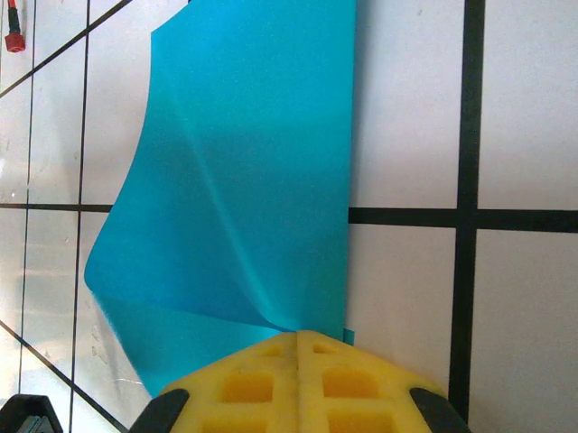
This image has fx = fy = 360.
I'd like the distance from the camera to the point at [396, 213]. Use a full sentence. Answer: Relative to the camera, the point at [396, 213] sits at a depth of 0.081 m.
I want to know how far the point at [158, 345] is from the camera. Use a full sentence. Answer: The distance from the camera to the point at [158, 345] is 0.137 m.
depth check: the point at [452, 364] vs the point at [114, 31], which is farther
Use a full sentence. Answer: Of the pair the point at [452, 364] and the point at [114, 31], the one farther out is the point at [114, 31].
From this vantage point, how far off is the point at [515, 57]? Use a full sentence. Answer: The photo places the point at [515, 57] at a depth of 0.067 m.
Judging by depth only, is the point at [107, 360] nearer to the viewer than the point at [566, 346]? Answer: No.
How far off is the point at [158, 345] from the point at [452, 364]? Use a full sentence. Answer: As the crow flies, the point at [452, 364] to the point at [158, 345] is 0.107 m.
